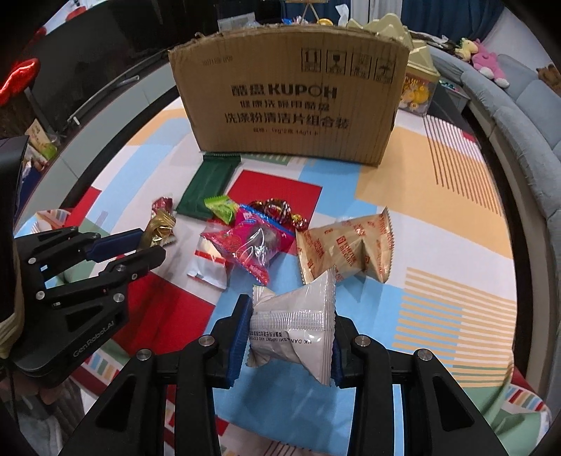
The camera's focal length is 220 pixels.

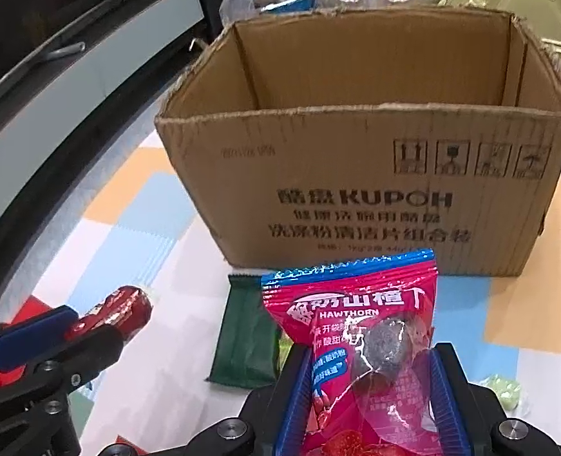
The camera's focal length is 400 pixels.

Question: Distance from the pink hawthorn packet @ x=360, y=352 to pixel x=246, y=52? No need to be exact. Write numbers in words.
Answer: twenty-nine centimetres

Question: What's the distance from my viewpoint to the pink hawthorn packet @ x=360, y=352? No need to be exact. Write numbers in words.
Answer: eleven centimetres

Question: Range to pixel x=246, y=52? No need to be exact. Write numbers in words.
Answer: thirty-two centimetres

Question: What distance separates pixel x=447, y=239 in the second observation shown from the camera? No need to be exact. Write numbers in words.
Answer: twenty-four centimetres

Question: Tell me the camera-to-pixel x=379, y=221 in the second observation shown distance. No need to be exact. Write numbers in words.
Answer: twenty-four centimetres

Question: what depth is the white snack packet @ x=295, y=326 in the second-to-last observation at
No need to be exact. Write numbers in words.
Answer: eight centimetres

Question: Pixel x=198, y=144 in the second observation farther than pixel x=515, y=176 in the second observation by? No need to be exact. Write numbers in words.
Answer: four centimetres

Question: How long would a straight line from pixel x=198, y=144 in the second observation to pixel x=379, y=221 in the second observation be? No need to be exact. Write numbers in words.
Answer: twelve centimetres

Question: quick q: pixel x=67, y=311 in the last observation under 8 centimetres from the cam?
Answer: no

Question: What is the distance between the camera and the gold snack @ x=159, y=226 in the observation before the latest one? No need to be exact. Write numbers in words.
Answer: sixteen centimetres

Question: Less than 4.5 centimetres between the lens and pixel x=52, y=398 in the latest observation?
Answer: no

